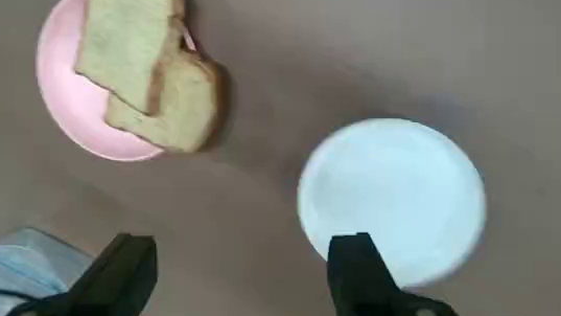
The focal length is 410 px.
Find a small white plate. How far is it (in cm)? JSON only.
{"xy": [389, 178], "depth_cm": 42.8}
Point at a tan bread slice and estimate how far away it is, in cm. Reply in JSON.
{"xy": [132, 37], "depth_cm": 40.9}
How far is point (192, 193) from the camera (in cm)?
48.6
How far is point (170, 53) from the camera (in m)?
0.409
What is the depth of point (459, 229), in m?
0.416
